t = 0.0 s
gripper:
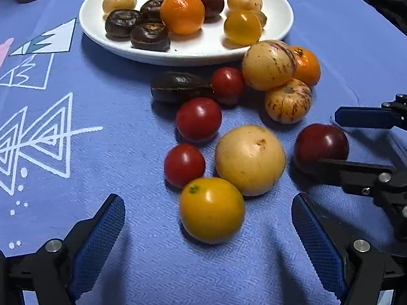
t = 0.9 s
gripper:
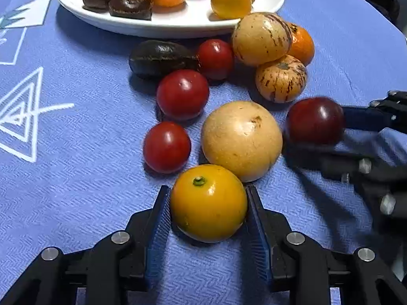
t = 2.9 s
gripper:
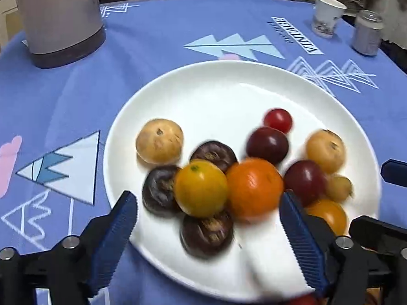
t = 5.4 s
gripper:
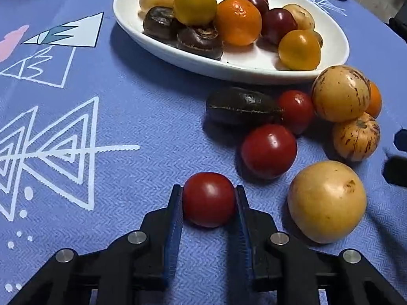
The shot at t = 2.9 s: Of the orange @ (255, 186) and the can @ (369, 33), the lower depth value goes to the orange.
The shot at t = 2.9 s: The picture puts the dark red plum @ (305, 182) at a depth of 7 in.
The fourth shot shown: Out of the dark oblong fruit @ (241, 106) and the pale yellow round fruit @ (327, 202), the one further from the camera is the dark oblong fruit.
